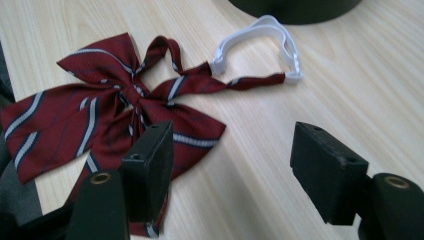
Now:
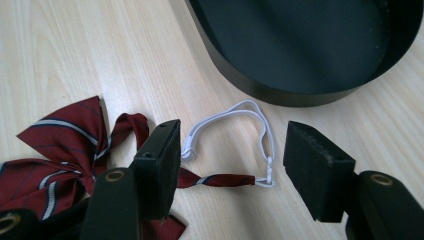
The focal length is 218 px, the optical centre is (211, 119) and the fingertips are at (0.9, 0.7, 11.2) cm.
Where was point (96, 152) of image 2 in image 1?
[133, 71]
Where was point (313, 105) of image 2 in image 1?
[320, 21]
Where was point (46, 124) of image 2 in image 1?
[83, 52]
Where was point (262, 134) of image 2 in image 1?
[283, 41]
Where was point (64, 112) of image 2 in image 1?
[98, 44]
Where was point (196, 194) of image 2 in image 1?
[230, 99]
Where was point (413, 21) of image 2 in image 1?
out of view
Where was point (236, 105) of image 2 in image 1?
[256, 22]
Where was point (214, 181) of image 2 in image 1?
[245, 85]
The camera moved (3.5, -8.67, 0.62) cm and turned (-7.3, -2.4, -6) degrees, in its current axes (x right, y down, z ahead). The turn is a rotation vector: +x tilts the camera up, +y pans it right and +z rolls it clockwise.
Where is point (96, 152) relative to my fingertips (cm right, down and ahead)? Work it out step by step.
Match in image 1: (133, 71)
Lens distortion: small
With the camera's turn undone = (133, 71) rotated by (7.3, 2.4, 6) degrees = (147, 34)
Shift in y = 34 − 152 = -118 px
Pixels from centre = 34 − 119 = -85 px
Depth = (focal length × move down − pixels from centre × move ahead) / shift = (218 × (-8.67) − (-85) × 0.62) / (-118) = (-1890.06 − (-52.7)) / (-118) = -1837.36 / (-118) = 15.6 cm
Right of the camera = (x − centre x) × depth / focal length = (96 − 211) × 15.6 / 218 = -8.2 cm
Down from the camera = (y − centre y) × depth / focal length = (152 − 119) × 15.6 / 218 = 2.4 cm
From the fingertips = (right, down, depth) − fingertips = (-8.2, 2.4, 15.6) − (0.9, 0.7, 11.2) = (-9.1, 1.7, 4.4) cm
Between the fingers? no
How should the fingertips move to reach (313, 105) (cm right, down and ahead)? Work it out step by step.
Match in image 1: (320, 21)
Lens distortion: small
With the camera's turn undone = (320, 21) rotated by (7.3, 2.4, 6) degrees = (352, -4)
Shift in y = -4 − 105 = -109 px
Pixels from centre = -4 − 119 = -123 px
Depth = (focal length × move down − pixels from centre × move ahead) / shift = (218 × (-8.67) − (-123) × 0.62) / (-109) = (-1890.06 − (-76.26)) / (-109) = -1813.8 / (-109) = 16.6 cm
Right of the camera = (x − centre x) × depth / focal length = (313 − 211) × 16.6 / 218 = 7.8 cm
Down from the camera = (y − centre y) × depth / focal length = (105 − 119) × 16.6 / 218 = -1.1 cm
From the fingertips = (right, down, depth) − fingertips = (7.8, -1.1, 16.6) − (0.9, 0.7, 11.2) = (6.9, -1.8, 5.4) cm
Between the fingers? no
